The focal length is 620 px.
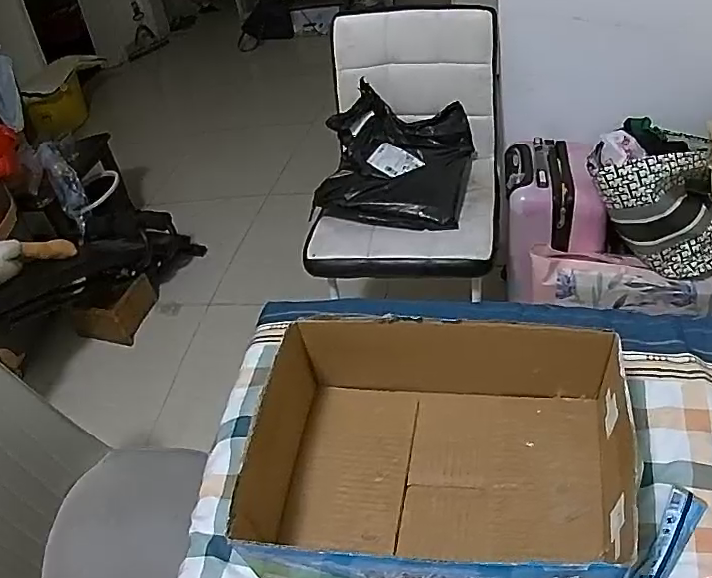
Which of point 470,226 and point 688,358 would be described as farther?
point 470,226

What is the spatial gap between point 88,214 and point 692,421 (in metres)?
2.065

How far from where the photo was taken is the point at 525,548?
517 mm

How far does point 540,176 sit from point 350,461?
96.1cm

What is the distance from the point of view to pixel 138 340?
196.5 cm

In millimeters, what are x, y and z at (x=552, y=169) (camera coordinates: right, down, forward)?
(447, -293, 1376)

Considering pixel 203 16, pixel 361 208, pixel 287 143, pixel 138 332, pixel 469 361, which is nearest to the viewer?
pixel 469 361

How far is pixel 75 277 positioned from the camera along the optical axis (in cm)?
179.8

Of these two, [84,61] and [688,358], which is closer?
[688,358]

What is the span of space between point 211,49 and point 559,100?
318.5 cm

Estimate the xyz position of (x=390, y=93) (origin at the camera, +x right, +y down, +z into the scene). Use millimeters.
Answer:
(69, -499, 1502)

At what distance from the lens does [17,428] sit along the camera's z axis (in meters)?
0.954

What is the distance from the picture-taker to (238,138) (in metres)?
2.852

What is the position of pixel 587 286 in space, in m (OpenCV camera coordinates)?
(0.514, -0.017, 1.309)

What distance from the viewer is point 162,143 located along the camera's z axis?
3010 mm

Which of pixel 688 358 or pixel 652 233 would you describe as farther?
pixel 652 233

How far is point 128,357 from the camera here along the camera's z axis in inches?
75.35

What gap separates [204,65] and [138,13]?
1138mm

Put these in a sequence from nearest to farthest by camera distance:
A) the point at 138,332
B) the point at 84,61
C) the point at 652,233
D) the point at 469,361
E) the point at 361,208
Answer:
the point at 469,361 → the point at 652,233 → the point at 361,208 → the point at 138,332 → the point at 84,61

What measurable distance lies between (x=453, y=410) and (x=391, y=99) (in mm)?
1058

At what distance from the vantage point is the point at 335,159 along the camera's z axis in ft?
8.275

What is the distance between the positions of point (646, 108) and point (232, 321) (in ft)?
4.409

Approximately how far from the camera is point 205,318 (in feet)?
6.428
